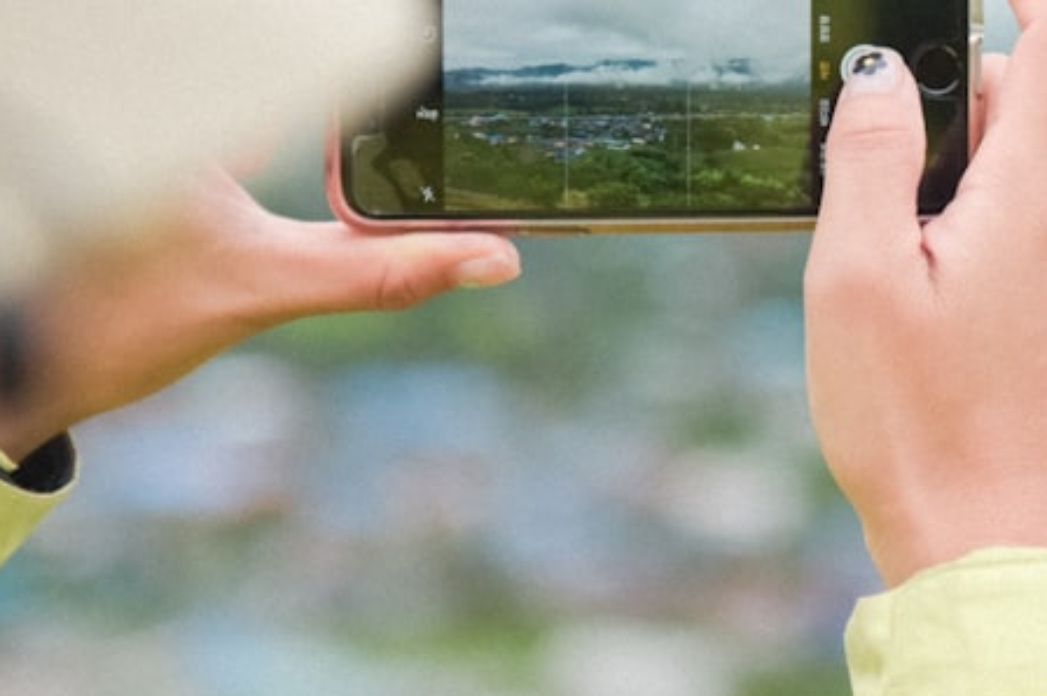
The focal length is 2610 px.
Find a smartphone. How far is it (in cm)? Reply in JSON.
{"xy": [655, 66], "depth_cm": 56.4}
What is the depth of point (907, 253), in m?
0.47
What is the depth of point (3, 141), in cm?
28.1
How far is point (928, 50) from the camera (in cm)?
56.8
